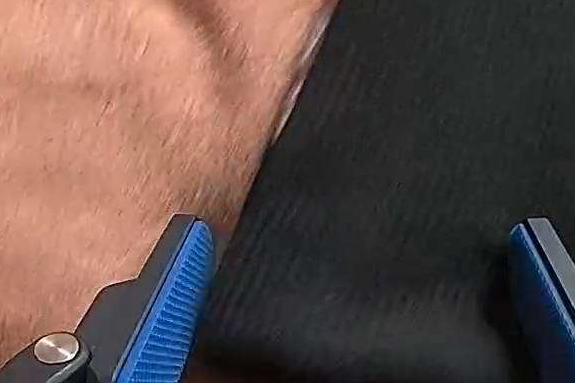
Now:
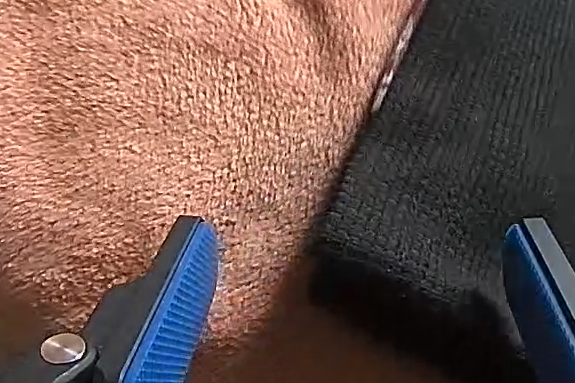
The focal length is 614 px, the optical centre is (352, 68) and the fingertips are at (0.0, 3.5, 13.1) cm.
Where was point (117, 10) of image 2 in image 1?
out of view
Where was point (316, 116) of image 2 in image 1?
[213, 148]
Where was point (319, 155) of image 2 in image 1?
[218, 195]
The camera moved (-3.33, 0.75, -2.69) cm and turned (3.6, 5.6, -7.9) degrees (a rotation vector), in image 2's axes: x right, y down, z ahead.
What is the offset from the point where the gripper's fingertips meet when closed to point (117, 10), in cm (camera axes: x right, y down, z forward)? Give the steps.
In image 1: out of view, so can't triangulate
Depth ≈ 13.8 cm
Right of the camera ≈ -5.6 cm
Down from the camera ≈ -1.4 cm
Offset = (right, down, depth) - fingertips = (-5.6, -1.4, 13.8) - (0.0, 3.5, 13.1) = (-5.6, -4.9, 0.7) cm
Is that point where the fingertips would close? no
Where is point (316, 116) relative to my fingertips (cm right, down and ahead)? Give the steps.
In image 1: (213, 148)
Lens distortion: small
With the camera's turn undone = (213, 148) rotated by (-3.6, -5.6, 7.9) degrees = (134, 165)
Disparity in x = 134 - 316 = -182 px
Pixels from centre = 134 - 352 = -218 px
Depth = (focal length × move right - pixels from centre × move ahead) / disparity = (614 × (-3.33) - (-218) × (-2.69)) / (-182) = (-2044.62 - 586.42) / (-182) = -2631.04 / (-182) = 14.5 cm
Right of the camera = (x - centre x) × depth / focal length = (316 - 352) × 14.5 / 614 = -0.9 cm
Down from the camera = (y - centre y) × depth / focal length = (116 - 68) × 14.5 / 614 = 1.1 cm
Offset = (right, down, depth) - fingertips = (-0.9, 1.1, 14.5) - (0.0, 3.5, 13.1) = (-0.9, -2.4, 1.4) cm
Is that point where the fingertips would close? no
